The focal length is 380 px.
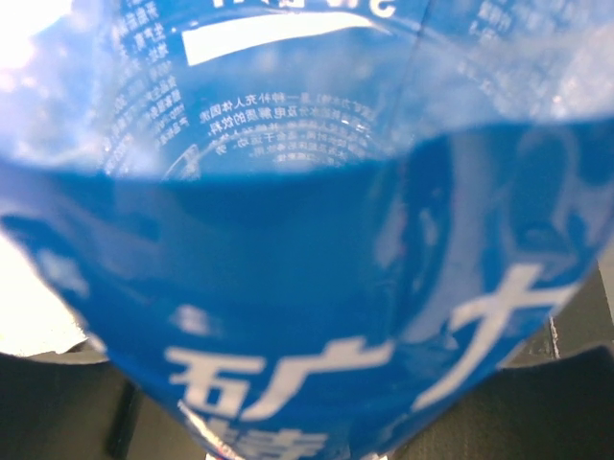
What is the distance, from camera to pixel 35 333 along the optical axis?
10.03 inches

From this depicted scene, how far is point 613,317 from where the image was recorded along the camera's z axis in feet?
1.021

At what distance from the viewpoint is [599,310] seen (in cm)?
31.2

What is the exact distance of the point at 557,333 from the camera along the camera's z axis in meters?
0.301

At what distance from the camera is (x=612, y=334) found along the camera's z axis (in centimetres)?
30.5
